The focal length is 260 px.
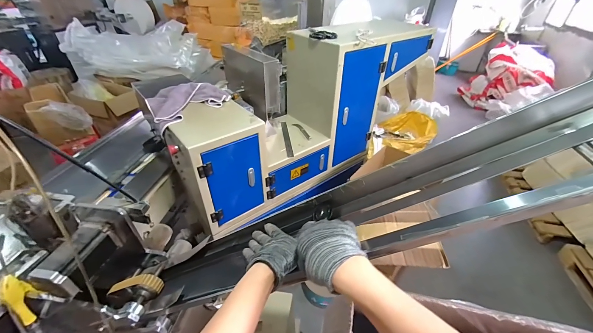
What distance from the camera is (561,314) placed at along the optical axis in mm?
1450

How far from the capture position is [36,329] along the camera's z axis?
63.1cm

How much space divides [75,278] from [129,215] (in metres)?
0.165

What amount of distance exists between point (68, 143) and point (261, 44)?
1.662m

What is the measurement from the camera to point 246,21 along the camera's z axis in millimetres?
2058

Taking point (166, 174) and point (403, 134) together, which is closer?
point (166, 174)

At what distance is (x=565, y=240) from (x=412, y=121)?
135.7 centimetres

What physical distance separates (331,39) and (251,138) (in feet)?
1.798

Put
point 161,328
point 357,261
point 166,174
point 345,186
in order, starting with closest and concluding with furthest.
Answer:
1. point 357,261
2. point 345,186
3. point 161,328
4. point 166,174

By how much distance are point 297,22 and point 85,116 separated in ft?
5.902

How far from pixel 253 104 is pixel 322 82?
361mm

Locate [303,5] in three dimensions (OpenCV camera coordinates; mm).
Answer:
(55, -1340, 2127)

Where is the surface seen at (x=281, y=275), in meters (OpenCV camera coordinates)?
(-0.020, 0.152, 0.356)

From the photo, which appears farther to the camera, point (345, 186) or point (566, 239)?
point (566, 239)

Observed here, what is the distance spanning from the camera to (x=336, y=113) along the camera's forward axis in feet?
3.890

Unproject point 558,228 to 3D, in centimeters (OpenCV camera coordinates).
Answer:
(185.6, 43.7, 180.9)

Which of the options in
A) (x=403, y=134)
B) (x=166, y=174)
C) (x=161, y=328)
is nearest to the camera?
(x=161, y=328)

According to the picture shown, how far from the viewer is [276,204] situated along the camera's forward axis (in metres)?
1.214

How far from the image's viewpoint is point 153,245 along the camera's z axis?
77.7 cm

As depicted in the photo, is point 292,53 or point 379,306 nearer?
point 379,306

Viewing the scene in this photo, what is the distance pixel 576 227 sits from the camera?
67.06 inches

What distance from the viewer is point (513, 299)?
160.6 centimetres

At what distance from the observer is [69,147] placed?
193.0cm
